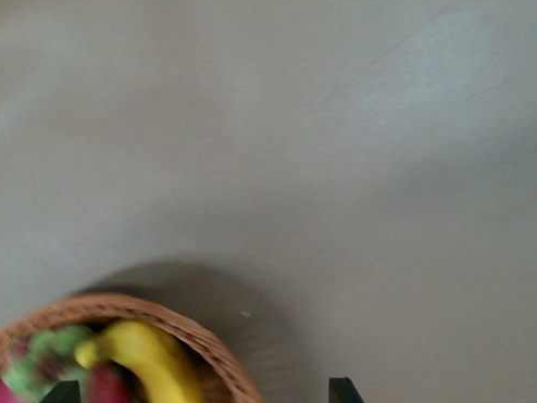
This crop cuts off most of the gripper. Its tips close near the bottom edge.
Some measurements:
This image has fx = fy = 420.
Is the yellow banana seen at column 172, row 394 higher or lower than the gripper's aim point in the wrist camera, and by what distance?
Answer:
8.3 centimetres down
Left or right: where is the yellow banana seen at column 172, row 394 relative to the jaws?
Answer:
left
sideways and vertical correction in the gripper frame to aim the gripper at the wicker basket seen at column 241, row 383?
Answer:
1.8 centimetres right, 6.6 centimetres down
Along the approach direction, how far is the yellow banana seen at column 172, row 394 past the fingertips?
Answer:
about 15.1 centimetres
